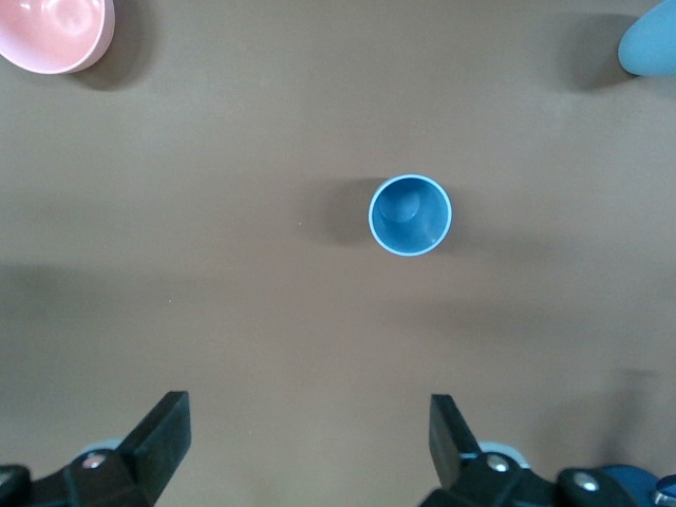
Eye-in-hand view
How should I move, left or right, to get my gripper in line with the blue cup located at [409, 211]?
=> right
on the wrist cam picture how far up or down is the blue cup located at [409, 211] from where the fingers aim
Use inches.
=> up: 2.9 in
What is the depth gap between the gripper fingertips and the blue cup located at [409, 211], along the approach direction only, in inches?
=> around 13.3 in
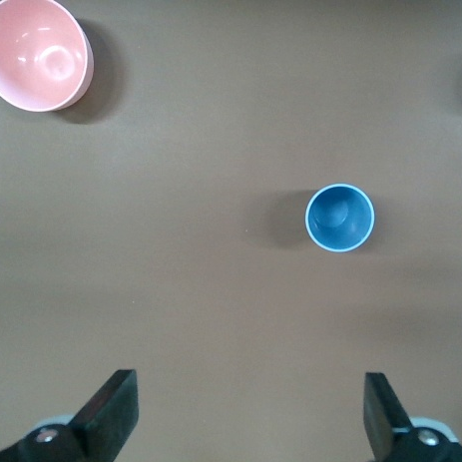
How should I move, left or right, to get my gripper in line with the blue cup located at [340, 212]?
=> right
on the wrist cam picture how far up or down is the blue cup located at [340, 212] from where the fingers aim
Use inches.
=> up: 2.2 in
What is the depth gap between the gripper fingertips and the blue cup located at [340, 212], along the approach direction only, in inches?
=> around 15.2 in
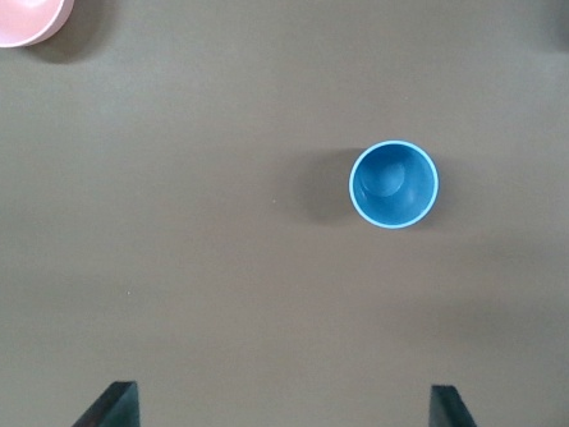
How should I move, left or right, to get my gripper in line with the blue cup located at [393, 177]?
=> right
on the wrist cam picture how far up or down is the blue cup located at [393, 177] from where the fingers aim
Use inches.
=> up: 2.3 in
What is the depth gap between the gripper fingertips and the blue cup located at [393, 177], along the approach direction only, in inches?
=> around 15.1 in
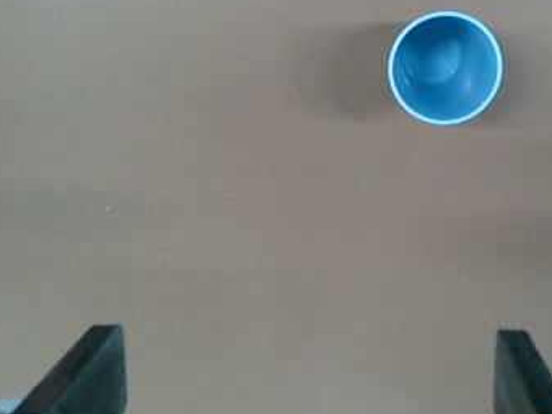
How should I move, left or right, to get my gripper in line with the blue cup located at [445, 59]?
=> right
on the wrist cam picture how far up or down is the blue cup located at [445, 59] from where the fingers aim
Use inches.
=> up: 2.5 in
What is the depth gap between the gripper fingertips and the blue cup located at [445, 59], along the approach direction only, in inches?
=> around 14.9 in
